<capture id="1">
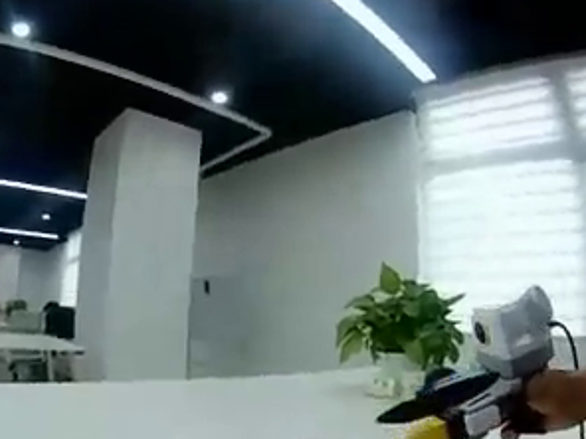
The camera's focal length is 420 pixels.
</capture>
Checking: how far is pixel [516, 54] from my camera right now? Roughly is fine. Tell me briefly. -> 2.6 m, roughly.
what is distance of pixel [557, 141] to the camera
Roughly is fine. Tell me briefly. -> Looks like 2.3 m.
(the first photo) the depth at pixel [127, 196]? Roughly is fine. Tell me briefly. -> Close to 2.9 m.
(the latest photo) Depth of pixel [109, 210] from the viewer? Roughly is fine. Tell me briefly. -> Around 2.8 m.
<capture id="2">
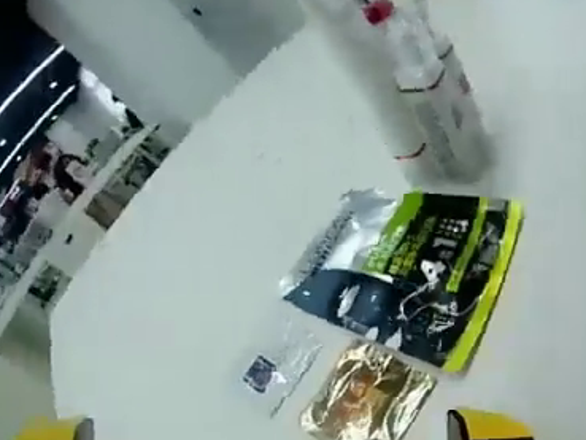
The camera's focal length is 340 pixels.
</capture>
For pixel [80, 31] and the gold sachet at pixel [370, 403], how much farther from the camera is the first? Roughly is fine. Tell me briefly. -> Close to 1.8 m.
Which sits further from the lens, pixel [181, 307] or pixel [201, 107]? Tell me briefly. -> It would be pixel [201, 107].
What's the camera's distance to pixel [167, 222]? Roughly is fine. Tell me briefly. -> Maybe 0.5 m.
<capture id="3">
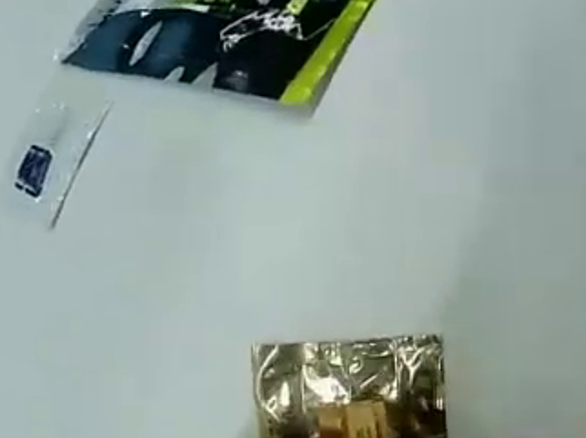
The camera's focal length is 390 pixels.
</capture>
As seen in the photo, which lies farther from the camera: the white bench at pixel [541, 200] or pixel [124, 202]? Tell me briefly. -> My answer is pixel [124, 202].
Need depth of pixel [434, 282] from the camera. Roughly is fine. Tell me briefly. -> 0.1 m, roughly.
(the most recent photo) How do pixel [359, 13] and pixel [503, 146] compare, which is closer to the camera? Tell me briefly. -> Pixel [503, 146], it seems.
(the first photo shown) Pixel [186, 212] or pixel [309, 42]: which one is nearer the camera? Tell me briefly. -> Pixel [309, 42] is closer to the camera.
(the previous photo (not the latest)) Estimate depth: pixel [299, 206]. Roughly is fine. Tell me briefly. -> I'd estimate 0.3 m.
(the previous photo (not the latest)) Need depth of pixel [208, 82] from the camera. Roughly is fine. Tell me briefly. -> Looks like 2.6 m.
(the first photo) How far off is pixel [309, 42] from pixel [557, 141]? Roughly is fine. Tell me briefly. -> ~1.8 m
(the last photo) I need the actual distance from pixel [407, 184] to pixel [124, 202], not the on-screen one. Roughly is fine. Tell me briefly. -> approx 0.1 m
